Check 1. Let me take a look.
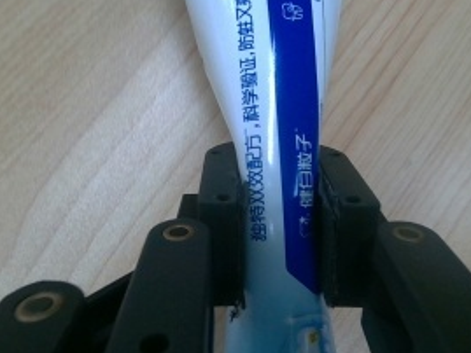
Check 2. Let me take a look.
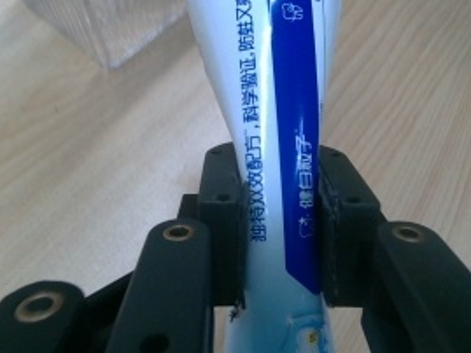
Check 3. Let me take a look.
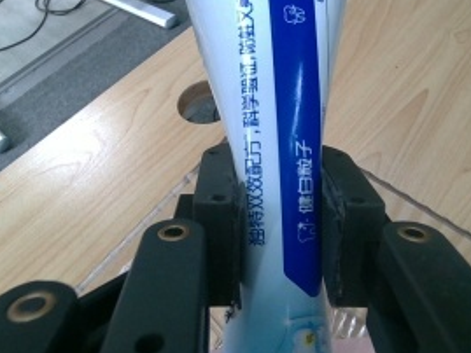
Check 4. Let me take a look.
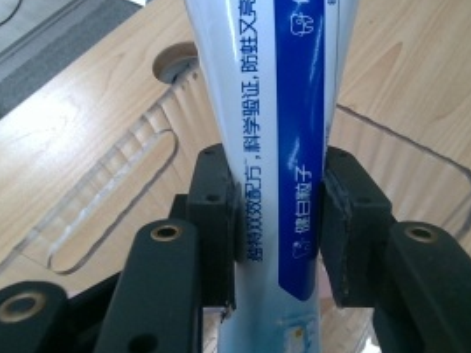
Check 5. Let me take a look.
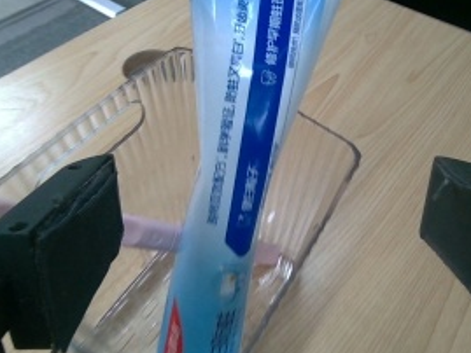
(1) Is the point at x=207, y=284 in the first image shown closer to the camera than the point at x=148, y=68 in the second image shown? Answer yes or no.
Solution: Yes
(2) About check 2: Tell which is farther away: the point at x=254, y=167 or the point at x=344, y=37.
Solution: The point at x=344, y=37
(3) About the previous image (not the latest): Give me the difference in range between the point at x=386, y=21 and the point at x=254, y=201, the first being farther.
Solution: 20.1 centimetres
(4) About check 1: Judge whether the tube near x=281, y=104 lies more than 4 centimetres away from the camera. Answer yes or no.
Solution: Yes
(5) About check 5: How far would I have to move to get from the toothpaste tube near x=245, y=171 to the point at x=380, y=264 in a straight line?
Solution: 14.5 centimetres
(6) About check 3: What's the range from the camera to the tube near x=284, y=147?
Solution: 8.9 centimetres
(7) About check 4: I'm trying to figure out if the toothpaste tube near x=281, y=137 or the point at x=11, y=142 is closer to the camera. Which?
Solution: The toothpaste tube near x=281, y=137
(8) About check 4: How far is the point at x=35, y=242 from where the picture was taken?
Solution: 23.1 centimetres
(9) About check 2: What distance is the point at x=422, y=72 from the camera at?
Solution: 24.4 centimetres
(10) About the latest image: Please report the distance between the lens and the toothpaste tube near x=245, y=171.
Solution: 12.3 centimetres
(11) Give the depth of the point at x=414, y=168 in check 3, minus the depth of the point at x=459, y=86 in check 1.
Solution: 9.7 centimetres
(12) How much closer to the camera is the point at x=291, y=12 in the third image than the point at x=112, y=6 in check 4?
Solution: 133.3 centimetres
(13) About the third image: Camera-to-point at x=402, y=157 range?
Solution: 24.3 centimetres
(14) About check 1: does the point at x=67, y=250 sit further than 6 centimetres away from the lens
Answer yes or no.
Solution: Yes
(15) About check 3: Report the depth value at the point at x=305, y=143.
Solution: 9.0 centimetres
